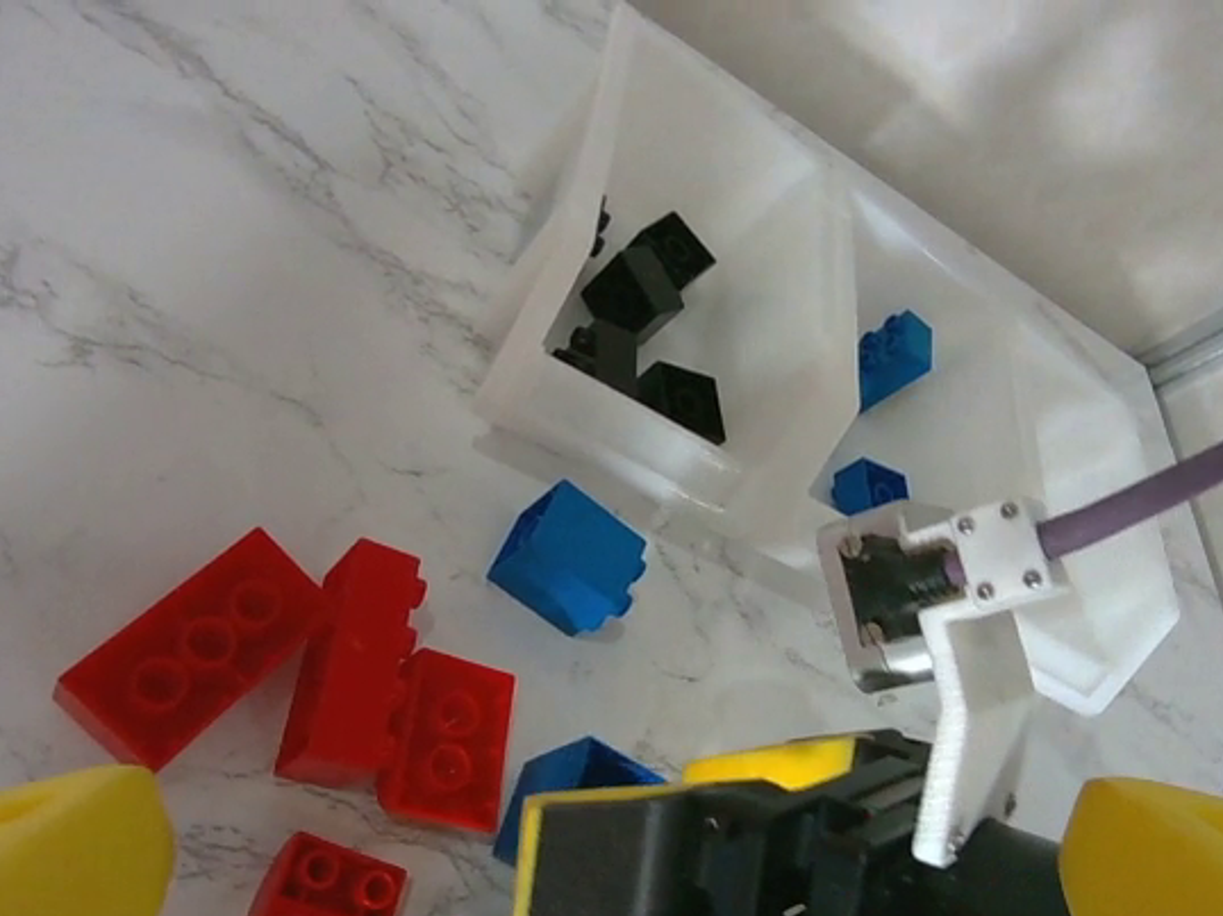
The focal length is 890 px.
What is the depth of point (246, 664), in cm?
23.5
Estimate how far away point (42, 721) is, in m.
0.22
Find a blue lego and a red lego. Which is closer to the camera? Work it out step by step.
Blue lego: at (571, 562), depth ~ 29.4 cm
Red lego: at (162, 680), depth ~ 22.1 cm
Compare the depths: 22.1 < 29.4
Closer to the camera: red lego
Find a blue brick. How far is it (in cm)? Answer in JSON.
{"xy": [864, 487], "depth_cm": 41.6}
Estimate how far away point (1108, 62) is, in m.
0.57
